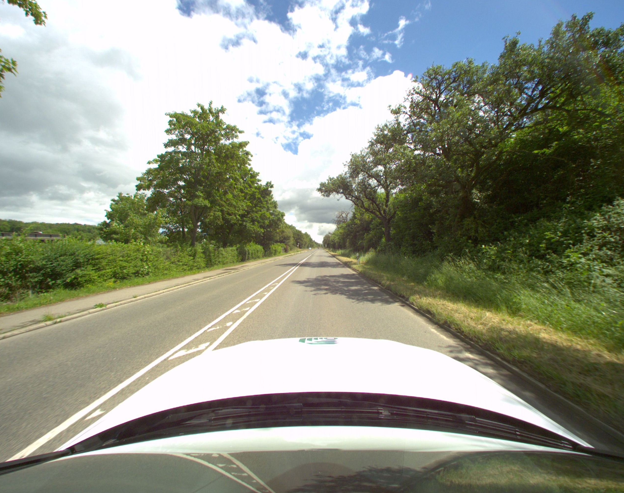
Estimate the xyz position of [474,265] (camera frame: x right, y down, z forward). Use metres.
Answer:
(6.56, 0.74, 9.54)

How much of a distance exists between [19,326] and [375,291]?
30.2ft

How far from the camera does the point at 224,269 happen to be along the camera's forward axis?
67.8 feet

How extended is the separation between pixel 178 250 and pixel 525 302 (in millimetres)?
19240

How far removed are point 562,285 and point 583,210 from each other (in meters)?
4.69

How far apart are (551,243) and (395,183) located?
5.09 meters

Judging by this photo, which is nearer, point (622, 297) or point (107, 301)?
point (622, 297)

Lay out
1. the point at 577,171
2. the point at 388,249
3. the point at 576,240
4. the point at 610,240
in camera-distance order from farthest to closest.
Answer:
1. the point at 388,249
2. the point at 577,171
3. the point at 576,240
4. the point at 610,240

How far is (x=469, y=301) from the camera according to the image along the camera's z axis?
617 cm

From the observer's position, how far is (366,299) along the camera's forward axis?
23.3 feet

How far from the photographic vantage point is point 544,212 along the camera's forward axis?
9.25 metres

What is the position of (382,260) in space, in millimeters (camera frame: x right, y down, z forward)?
(4736, 926, 15986)

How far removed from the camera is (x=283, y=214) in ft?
155

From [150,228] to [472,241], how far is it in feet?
60.8

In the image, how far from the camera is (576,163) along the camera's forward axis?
28.0ft

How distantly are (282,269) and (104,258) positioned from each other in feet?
33.7

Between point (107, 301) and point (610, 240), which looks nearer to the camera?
point (610, 240)

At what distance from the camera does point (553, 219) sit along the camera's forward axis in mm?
7253

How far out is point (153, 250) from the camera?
48.5ft

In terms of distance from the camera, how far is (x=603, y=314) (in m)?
4.38

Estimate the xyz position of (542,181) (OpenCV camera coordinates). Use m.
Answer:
(11.01, -3.04, 11.26)

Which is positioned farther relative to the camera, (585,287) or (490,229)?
(490,229)

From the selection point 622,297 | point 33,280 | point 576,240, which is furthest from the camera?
point 33,280
